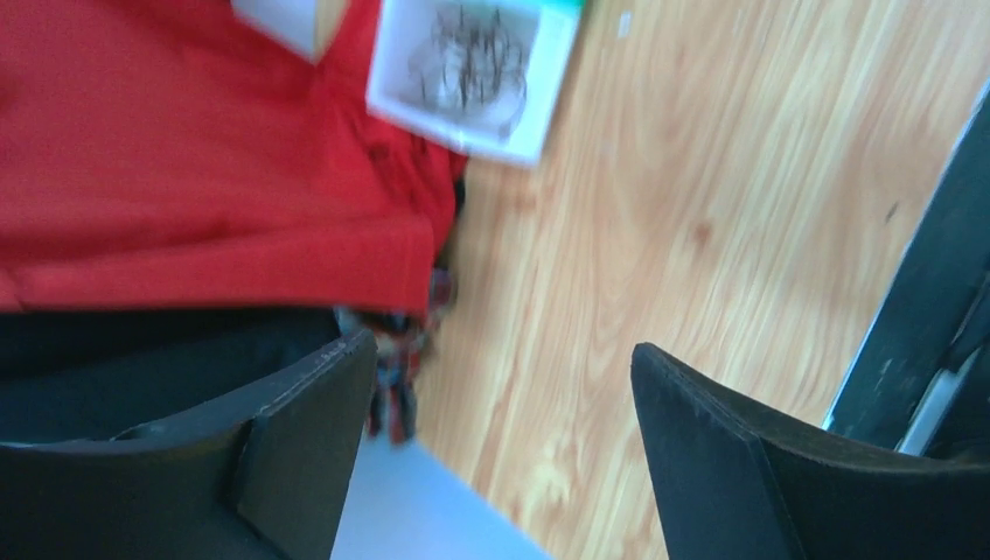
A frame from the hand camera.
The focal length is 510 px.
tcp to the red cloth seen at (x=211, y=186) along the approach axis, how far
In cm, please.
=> 19.1 cm.
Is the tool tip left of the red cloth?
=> No.
